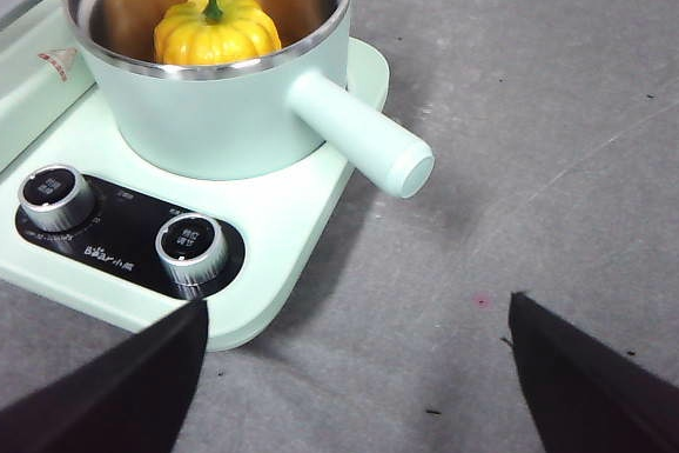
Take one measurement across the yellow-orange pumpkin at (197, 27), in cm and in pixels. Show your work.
True span: about 7.6 cm
Endpoints: (153, 30), (274, 23)
Span in pixels = sqrt((274 - 153)^2 + (30 - 23)^2) = 121 px
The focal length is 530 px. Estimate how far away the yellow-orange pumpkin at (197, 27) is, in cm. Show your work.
Depth = focal length * true span / span in pixels = 530 * 7.6 / 121 = 33.3 cm
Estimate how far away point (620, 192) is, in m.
0.40
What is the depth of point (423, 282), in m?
0.35
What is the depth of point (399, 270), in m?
0.35
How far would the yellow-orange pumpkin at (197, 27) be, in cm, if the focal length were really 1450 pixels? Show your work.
Depth = focal length * true span / span in pixels = 1450 * 7.6 / 121 = 91.1 cm
